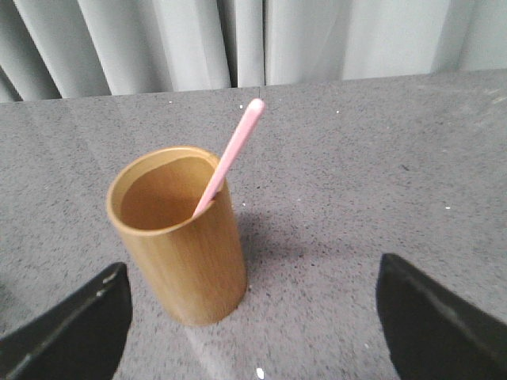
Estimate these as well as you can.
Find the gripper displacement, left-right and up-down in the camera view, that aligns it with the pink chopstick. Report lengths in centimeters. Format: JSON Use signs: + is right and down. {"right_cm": -1.4, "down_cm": -1.0}
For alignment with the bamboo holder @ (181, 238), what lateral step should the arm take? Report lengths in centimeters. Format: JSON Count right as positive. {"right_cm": -4.7}
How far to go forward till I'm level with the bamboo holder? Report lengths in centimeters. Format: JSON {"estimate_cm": 11.4}
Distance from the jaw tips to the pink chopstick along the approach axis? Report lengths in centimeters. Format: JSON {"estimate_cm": 10.1}
